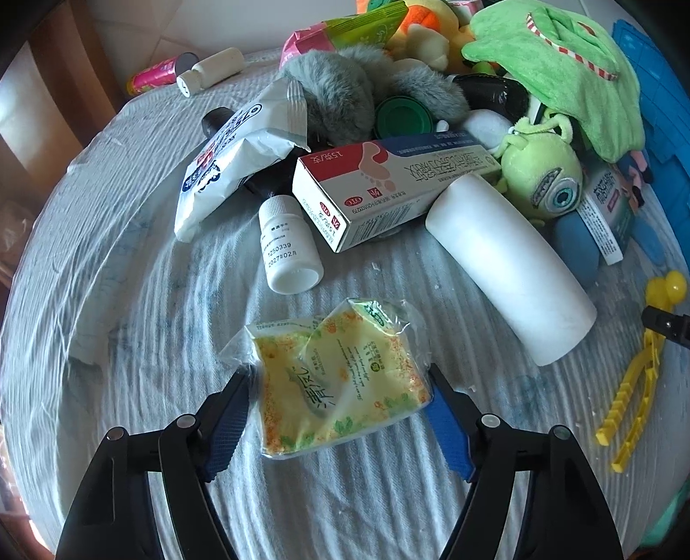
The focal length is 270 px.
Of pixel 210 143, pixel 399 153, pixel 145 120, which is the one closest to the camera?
pixel 399 153

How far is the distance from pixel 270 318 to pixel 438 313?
87 mm

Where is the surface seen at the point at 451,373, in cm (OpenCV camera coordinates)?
(5.3, 4.5, 11.8)

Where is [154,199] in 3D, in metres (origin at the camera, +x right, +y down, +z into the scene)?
(-0.151, -0.068, 0.169)

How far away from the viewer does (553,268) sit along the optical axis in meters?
0.098

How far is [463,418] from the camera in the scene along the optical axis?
6.9cm

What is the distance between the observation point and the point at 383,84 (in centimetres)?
13.9

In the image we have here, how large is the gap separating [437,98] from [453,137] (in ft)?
0.091

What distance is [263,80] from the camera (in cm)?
28.9

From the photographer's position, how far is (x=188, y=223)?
0.144 meters

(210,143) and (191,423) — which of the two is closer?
(191,423)

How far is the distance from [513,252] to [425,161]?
0.062m

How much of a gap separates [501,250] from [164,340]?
18.5 centimetres

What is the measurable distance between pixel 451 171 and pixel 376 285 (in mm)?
75

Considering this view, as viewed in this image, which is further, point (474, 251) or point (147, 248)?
point (147, 248)

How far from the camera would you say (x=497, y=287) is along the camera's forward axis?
0.370ft

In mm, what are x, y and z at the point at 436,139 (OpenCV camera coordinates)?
(55, -85, 138)

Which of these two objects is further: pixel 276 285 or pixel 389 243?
pixel 389 243

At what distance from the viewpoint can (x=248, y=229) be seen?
15.8 cm

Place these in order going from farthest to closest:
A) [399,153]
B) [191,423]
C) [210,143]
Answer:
[210,143] > [399,153] > [191,423]

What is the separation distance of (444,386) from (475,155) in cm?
14.0

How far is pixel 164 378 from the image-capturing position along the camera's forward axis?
0.386 feet

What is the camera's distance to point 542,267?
0.326ft
